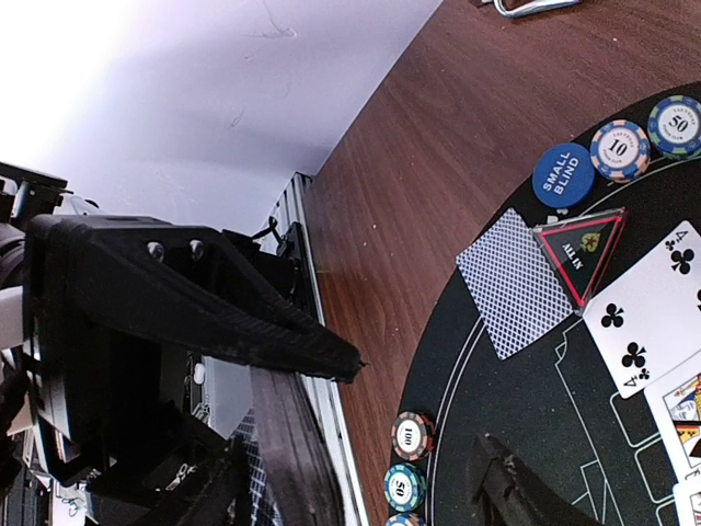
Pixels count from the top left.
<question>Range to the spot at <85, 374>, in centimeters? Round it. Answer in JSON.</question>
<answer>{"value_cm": 9}</answer>
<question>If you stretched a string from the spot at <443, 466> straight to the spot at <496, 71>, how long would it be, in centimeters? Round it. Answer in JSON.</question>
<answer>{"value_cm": 34}</answer>
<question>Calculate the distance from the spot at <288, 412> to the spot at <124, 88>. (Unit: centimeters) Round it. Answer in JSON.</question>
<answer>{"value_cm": 59}</answer>
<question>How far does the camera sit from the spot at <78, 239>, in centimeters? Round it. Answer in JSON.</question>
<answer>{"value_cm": 7}</answer>
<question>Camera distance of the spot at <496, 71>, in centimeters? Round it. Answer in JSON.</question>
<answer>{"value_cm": 30}</answer>
